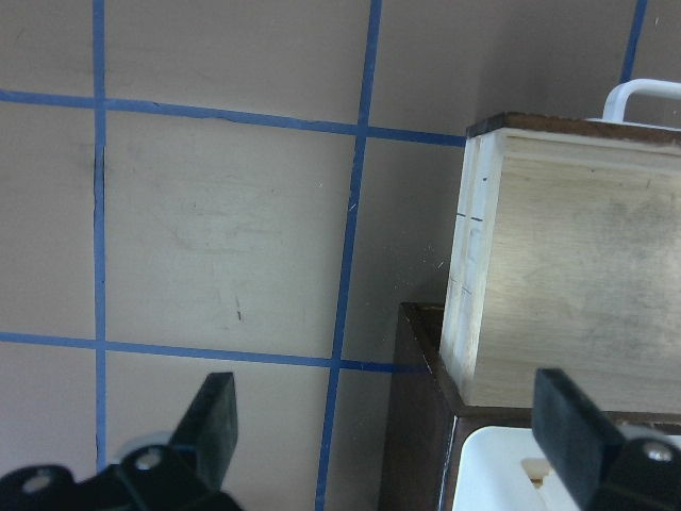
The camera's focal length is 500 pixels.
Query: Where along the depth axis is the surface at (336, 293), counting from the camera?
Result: about 0.498 m
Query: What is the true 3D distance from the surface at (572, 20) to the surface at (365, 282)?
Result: about 0.307 m
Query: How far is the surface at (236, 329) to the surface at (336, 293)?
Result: about 0.108 m
